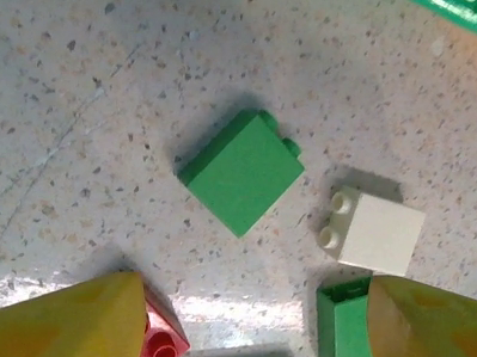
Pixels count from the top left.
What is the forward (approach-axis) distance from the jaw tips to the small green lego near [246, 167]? Close to 83 millimetres.
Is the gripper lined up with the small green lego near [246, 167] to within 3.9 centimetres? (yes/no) Yes.
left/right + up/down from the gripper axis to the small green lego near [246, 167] Move 3 millimetres left and 21 millimetres down.
